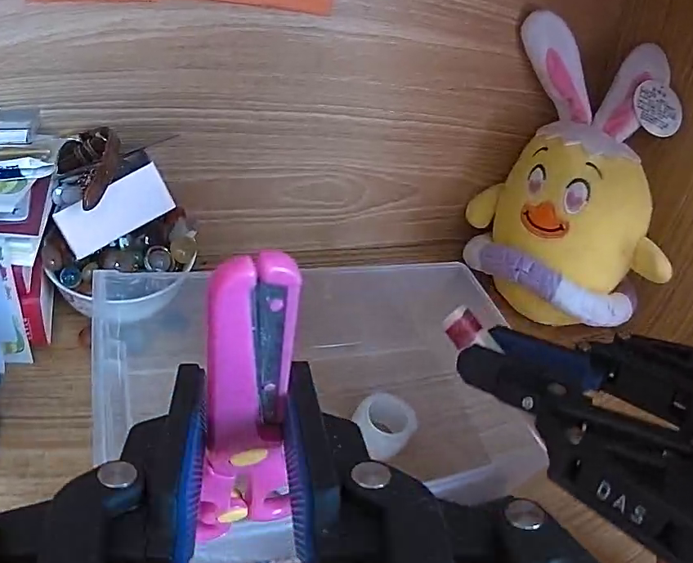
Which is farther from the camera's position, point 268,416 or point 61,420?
point 61,420

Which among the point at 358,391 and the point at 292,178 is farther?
the point at 292,178

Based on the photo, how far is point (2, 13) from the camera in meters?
0.229

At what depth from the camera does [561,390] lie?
7.02 inches

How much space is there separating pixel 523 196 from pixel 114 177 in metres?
0.336

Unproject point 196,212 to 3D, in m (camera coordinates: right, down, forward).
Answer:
(-0.120, -0.055, 0.388)

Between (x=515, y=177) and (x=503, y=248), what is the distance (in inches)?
3.06

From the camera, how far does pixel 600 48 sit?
1.421 feet

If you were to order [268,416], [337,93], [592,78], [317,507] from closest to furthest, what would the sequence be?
[317,507], [268,416], [337,93], [592,78]

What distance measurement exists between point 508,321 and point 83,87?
40.5 centimetres

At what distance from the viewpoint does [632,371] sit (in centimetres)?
19.2

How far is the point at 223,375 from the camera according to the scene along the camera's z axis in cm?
10.1

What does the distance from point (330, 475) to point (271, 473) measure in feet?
0.124

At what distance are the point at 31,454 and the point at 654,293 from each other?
0.534 m

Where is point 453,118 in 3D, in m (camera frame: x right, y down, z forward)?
(0.101, -0.143, 0.431)

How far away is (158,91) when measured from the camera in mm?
314

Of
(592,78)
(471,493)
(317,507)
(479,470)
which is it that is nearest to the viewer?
(317,507)

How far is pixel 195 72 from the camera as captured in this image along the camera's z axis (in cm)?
31.6

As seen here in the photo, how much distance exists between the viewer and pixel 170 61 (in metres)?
0.303

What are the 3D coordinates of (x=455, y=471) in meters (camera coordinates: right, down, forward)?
(0.077, 0.127, 0.318)

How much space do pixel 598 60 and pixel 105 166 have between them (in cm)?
47.5

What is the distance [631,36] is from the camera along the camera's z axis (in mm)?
412

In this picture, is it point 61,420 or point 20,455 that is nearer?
point 20,455
